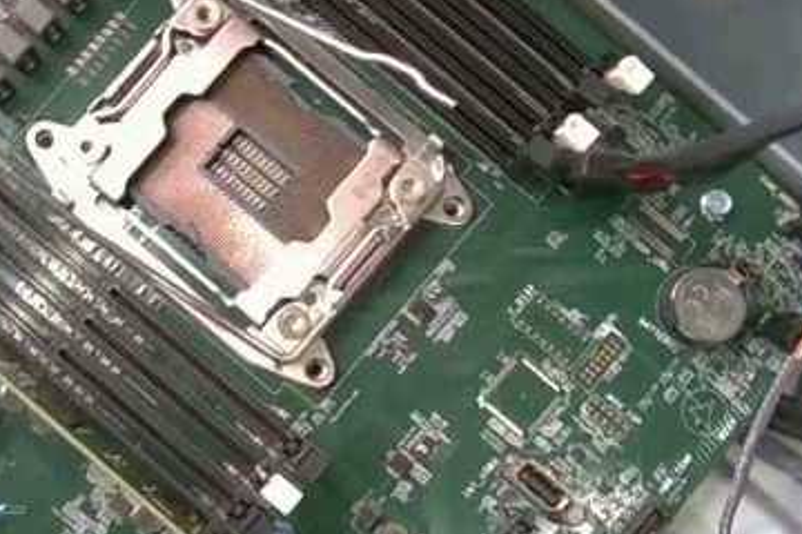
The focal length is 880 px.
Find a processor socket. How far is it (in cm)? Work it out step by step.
Pixel: (239, 167)
Edges: (135, 61), (378, 266)
Size in pixels = √((378 − 135)² + (266 − 61)²) = 318 px
Physical size ≈ 8.4 cm
Depth = focal length × physical size ÷ size in pixels = 880 × 8.4 ÷ 318 = 23.2 cm
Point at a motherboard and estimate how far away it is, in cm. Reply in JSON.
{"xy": [105, 297], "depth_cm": 22.6}
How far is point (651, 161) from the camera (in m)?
0.20
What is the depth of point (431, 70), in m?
0.23
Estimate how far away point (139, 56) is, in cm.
22.7
